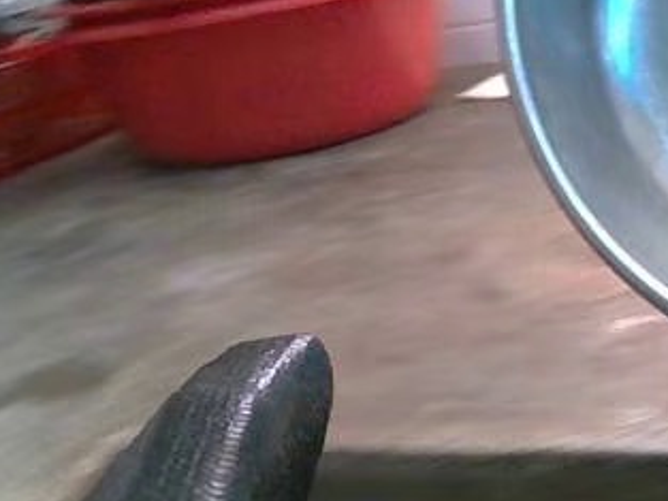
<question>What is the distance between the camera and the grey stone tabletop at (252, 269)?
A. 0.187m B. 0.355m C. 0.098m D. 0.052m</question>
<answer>B. 0.355m</answer>
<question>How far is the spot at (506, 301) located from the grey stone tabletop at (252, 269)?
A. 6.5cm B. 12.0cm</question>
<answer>B. 12.0cm</answer>
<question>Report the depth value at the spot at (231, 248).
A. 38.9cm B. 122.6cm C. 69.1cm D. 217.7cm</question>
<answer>A. 38.9cm</answer>
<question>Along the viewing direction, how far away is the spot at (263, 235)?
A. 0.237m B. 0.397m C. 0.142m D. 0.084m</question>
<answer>B. 0.397m</answer>
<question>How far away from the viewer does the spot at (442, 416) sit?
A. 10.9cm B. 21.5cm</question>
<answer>B. 21.5cm</answer>
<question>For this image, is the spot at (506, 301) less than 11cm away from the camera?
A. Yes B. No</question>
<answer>B. No</answer>
